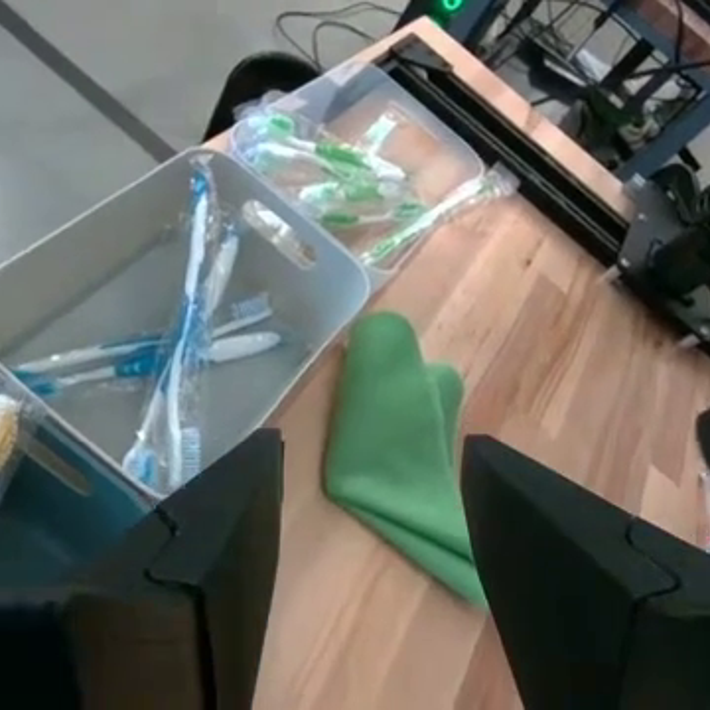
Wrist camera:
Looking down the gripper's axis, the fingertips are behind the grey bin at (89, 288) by 26.3 cm.
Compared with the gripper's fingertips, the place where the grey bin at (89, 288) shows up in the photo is higher.
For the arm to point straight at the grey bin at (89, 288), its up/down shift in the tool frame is 3.1 cm down.
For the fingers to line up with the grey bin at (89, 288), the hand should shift 14.1 cm left.
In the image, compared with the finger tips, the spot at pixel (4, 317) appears higher.
